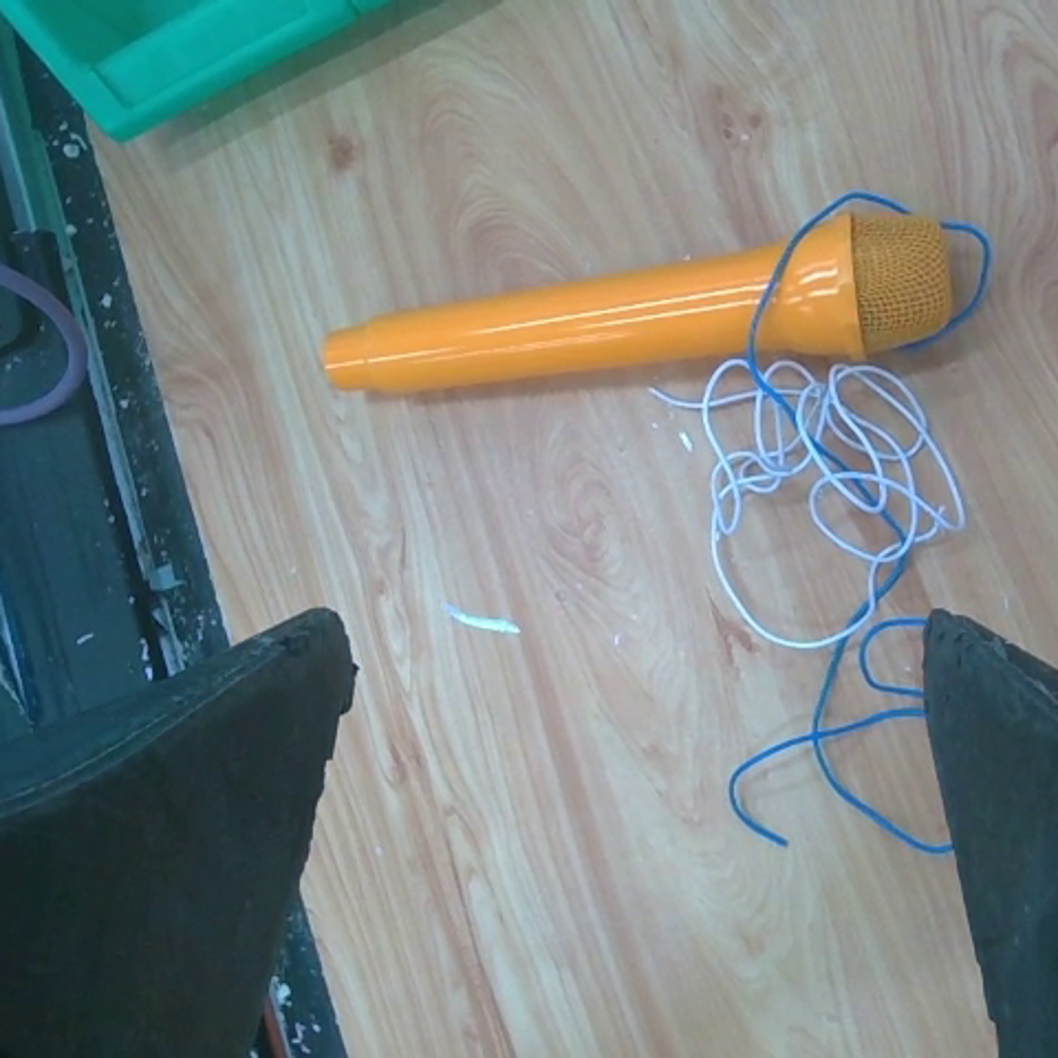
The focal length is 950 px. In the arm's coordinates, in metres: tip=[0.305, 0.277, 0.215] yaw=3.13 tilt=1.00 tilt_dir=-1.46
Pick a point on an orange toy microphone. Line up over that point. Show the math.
Orange toy microphone: at (862, 296)
Going straight down, the gripper lands at: (754, 631)
Error right in the image: about 0.041 m
Error up in the image: about 0.106 m
Image right, in the arm's axes = (cos(yaw), sin(yaw)) = (cos(3.13), sin(3.13)) = (-1.000, 0.012)
Image up, in the arm's axes = (-sin(yaw), cos(yaw)) = (-0.012, -1.000)
Move = error right * image right + error up * image up = 0.041 * (-1.000, 0.012) + 0.106 * (-0.012, -1.000) = (-0.042, -0.106) m
New position = tip + move = (0.305, 0.277) + (-0.042, -0.106) = (0.263, 0.171) m
Length of the move = sqrt((-0.042)^2 + (-0.106)^2) = 0.114 m
Lined up before moving (within 0.02 m)? 0.114 >= 0.02, so no
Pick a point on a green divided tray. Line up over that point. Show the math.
Green divided tray: at (144, 56)
Going straight down, the gripper lands at: (754, 631)
Error right in the image: about -0.239 m
Error up in the image: about 0.230 m
Image right, in the arm's axes = (cos(yaw), sin(yaw)) = (cos(3.13), sin(3.13)) = (-1.000, 0.012)
Image up, in the arm's axes = (-sin(yaw), cos(yaw)) = (-0.012, -1.000)
Move = error right * image right + error up * image up = -0.239 * (-1.000, 0.012) + 0.230 * (-0.012, -1.000) = (0.236, -0.233) m
New position = tip + move = (0.305, 0.277) + (0.236, -0.233) = (0.541, 0.044) m
Length of the move = sqrt(0.236^2 + (-0.233)^2) = 0.332 m
Lined up before moving (within 0.02 m)? 0.332 >= 0.02, so no
